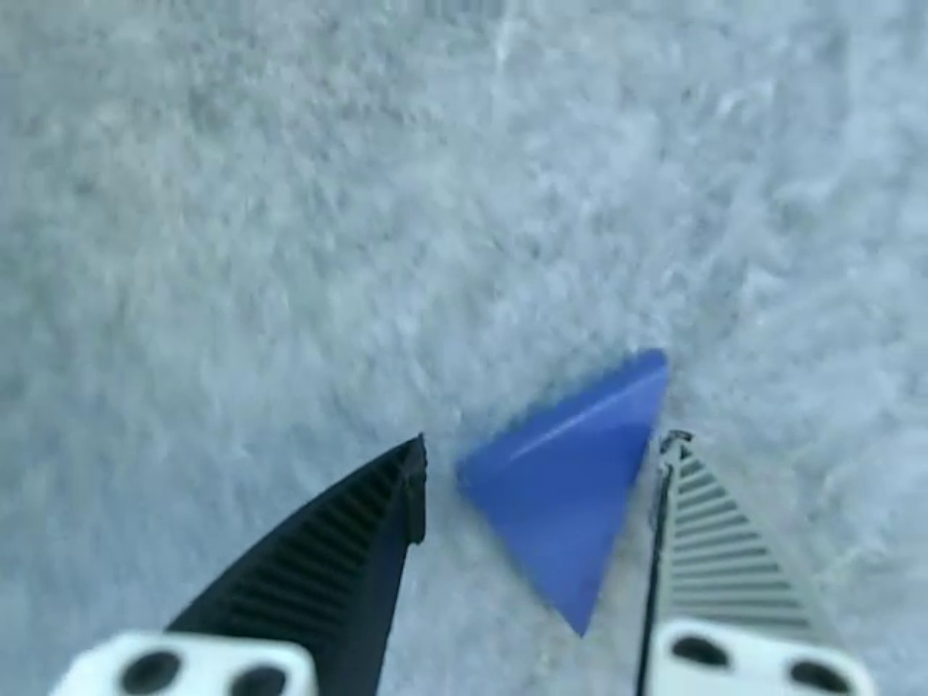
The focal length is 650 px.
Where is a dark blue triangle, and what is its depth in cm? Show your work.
Position in the image: (566, 471)
Edge pixels: (482, 446), (628, 495)
Size in the image = √((628 - 482)² + (495 - 446)²) = 154 px
True size ≈ 2.9 cm
Distance = focal length × true size / size in the image = 650 × 2.9 / 154 = 12.2 cm
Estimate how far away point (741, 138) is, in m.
0.108
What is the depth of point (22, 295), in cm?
12.2
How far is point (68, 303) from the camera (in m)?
0.123
